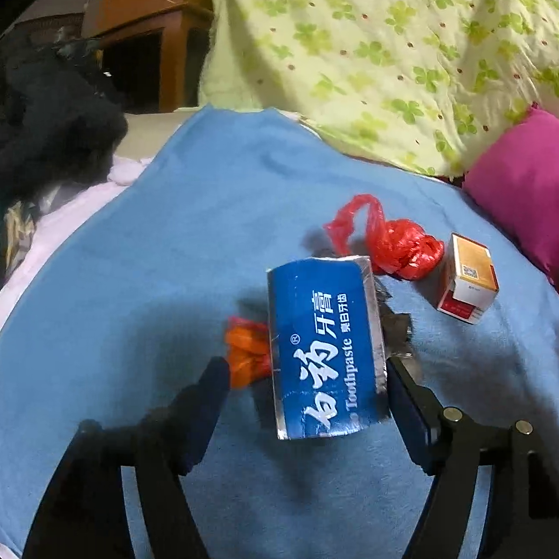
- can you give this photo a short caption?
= robot gripper at work over a bed
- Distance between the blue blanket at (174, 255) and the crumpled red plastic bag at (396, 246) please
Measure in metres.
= 0.217
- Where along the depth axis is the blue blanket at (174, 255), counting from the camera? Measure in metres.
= 0.243
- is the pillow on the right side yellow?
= no, it's a magenta pink.
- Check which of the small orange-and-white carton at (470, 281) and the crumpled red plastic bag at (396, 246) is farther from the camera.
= crumpled red plastic bag
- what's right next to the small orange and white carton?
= a crumpled red plastic bag is next to it, on its left.
